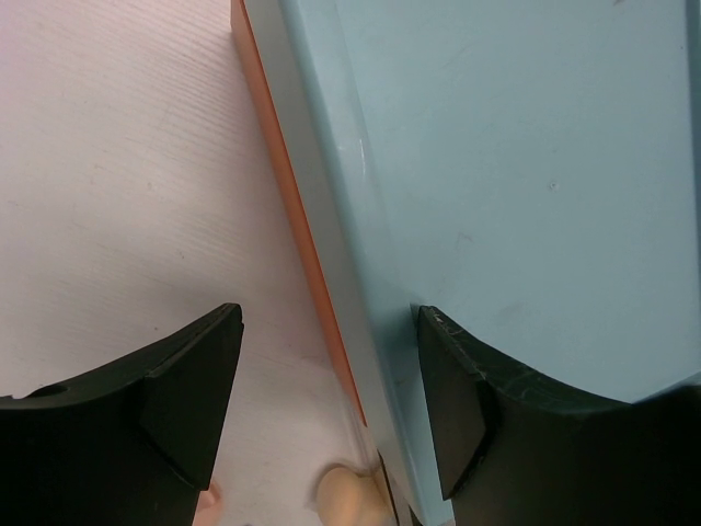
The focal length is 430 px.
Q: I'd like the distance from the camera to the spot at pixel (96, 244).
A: Looks like 250 mm.
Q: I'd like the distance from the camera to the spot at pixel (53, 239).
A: Looks like 244 mm.
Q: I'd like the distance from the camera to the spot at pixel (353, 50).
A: Looks like 125 mm.
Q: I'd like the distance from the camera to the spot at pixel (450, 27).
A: Looks like 132 mm.
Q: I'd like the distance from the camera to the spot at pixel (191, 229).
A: Looks like 262 mm.
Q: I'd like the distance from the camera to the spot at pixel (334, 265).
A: Looks like 166 mm.
